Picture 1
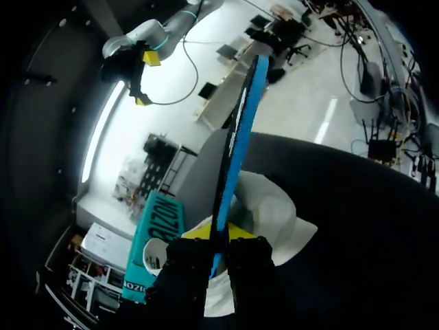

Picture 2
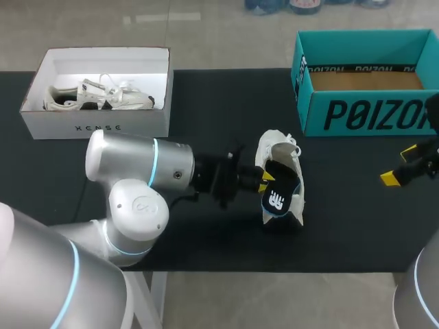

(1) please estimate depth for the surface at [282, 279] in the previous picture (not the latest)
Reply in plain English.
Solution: Maybe 13 centimeters.
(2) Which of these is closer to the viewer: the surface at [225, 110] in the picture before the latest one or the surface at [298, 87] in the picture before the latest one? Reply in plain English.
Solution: That's the surface at [298, 87] in the picture before the latest one.
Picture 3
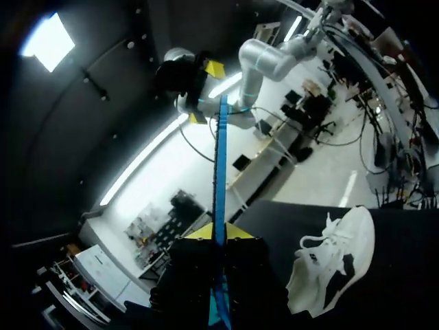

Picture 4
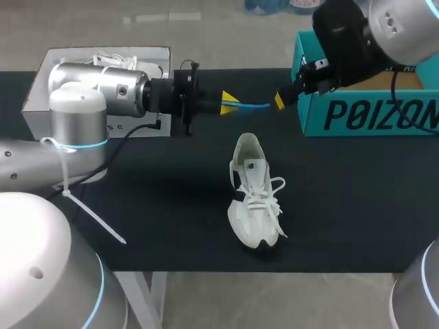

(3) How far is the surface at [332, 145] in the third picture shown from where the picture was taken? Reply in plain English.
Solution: It's about 187 centimeters away.
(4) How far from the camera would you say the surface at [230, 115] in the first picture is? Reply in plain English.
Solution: About 307 centimeters from the camera.
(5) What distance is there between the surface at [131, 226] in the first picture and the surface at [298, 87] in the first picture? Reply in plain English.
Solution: Estimated: 438 centimeters.
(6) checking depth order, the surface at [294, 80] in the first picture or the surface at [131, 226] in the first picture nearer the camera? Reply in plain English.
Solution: Closer: the surface at [294, 80] in the first picture
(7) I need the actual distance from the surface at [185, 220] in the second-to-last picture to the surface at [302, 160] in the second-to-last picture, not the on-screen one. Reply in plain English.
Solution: 262 centimeters
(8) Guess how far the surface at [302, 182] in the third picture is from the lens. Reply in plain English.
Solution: 202 centimeters, roughly.
